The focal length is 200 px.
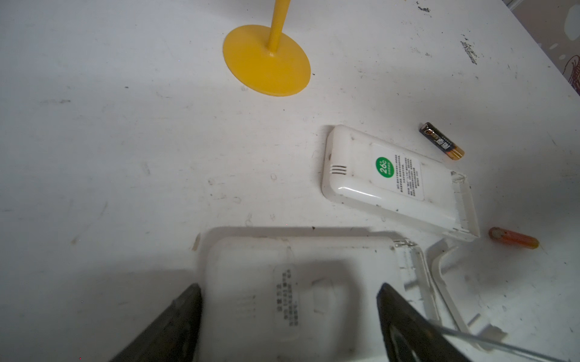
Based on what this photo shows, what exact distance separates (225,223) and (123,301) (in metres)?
0.052

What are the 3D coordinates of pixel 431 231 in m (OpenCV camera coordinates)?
(0.107, 0.039, 0.153)

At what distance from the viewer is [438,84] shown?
243mm

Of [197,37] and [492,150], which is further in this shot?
[492,150]

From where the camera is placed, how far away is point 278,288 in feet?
0.320

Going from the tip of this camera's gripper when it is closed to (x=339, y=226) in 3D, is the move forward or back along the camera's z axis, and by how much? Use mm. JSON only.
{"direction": "forward", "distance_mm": 40}

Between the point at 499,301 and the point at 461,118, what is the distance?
17.2 centimetres

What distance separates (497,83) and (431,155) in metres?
0.228

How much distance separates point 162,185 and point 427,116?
243 millimetres

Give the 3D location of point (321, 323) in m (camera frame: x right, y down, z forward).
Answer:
(0.016, 0.065, 0.097)

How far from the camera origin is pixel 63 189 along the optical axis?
0.098 m

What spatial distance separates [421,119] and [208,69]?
201 millimetres

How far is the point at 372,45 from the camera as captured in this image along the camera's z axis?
0.760 feet

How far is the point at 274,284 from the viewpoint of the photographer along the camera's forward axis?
0.098 metres

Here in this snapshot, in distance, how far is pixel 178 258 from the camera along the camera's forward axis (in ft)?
0.335

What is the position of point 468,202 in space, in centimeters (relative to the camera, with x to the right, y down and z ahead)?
(14.8, 2.0, 16.7)

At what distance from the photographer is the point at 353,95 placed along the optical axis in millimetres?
187

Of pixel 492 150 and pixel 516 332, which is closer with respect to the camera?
pixel 516 332

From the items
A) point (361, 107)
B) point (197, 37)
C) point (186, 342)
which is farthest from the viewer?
point (361, 107)

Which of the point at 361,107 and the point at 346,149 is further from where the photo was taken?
the point at 361,107

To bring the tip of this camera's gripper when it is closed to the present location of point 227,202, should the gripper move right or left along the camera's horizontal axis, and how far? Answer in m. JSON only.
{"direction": "left", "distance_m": 0.035}

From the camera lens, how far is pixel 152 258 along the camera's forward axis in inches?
3.89

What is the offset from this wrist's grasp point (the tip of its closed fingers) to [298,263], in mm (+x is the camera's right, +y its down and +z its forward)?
(6, -9, 10)

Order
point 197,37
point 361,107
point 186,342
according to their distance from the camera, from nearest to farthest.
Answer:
1. point 186,342
2. point 197,37
3. point 361,107

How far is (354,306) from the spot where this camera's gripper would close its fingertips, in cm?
3.8

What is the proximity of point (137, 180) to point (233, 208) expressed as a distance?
5.2 cm

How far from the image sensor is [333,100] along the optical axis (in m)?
0.177
